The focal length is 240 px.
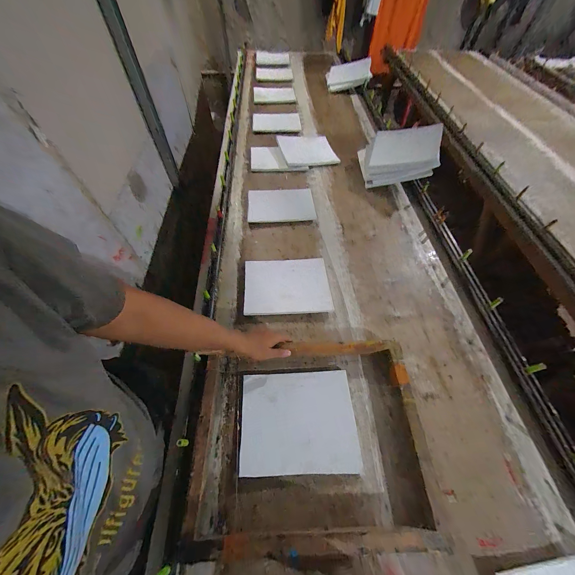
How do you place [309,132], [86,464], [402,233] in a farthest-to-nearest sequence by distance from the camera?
[309,132], [402,233], [86,464]

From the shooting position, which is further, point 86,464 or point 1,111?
point 1,111

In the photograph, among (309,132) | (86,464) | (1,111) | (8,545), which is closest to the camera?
(8,545)

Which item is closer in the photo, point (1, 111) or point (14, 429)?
point (14, 429)

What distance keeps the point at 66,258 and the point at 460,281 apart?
1.015 meters

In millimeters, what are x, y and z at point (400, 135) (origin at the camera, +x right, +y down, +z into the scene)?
(446, -602, 961)

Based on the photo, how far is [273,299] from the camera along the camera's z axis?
76.4 centimetres

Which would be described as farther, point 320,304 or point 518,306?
point 518,306

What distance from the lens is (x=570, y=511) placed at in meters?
0.528

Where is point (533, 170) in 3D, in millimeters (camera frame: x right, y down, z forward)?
(1160, -549, 1142)

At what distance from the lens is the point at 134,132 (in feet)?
2.563

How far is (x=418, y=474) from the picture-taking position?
53.7 cm

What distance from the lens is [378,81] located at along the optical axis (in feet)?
6.891

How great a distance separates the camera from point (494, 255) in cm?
125.3

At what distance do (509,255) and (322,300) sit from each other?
3.676 ft

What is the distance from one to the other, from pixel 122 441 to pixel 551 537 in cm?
82.4

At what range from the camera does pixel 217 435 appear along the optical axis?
57.1 centimetres

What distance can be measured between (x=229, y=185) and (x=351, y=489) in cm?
104.8

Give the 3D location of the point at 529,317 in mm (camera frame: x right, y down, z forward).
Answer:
(1216, 149, 1216)

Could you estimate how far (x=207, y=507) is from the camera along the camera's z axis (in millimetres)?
484

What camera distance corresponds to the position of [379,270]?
34.97 inches

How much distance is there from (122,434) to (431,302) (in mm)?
826

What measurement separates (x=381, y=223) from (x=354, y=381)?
628 mm
